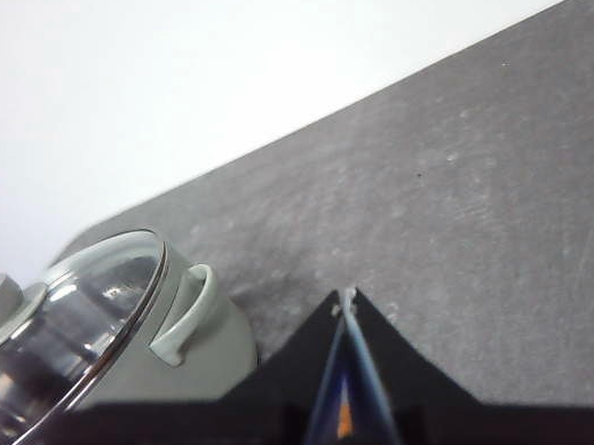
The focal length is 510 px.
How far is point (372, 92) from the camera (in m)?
0.816
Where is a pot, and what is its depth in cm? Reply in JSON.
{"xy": [53, 358], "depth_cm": 43.2}
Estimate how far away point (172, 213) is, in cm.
87.9
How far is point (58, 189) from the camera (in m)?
1.016
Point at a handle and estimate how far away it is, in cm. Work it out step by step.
Position in the image: (169, 339)
Endpoints: (164, 360), (208, 266)
Apparent size = √((208 - 164)² + (360 - 266)²) = 104 px
True size ≈ 6.8 cm
Depth = focal length × true size / apparent size = 510 × 6.8 / 104 = 33.3 cm
